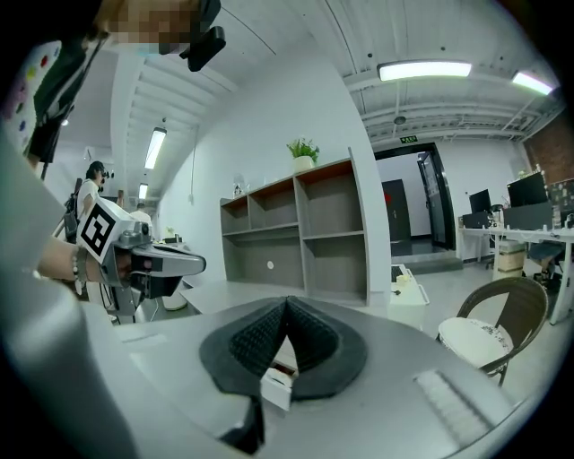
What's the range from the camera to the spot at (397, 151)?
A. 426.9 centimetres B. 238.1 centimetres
B.
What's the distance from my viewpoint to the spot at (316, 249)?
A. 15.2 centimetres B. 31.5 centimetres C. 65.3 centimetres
C.
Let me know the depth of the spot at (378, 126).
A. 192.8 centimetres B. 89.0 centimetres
A.
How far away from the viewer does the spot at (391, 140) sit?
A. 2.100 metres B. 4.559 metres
A.
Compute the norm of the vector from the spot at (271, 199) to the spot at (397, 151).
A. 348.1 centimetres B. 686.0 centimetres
A.
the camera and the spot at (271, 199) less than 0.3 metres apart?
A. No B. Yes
A.
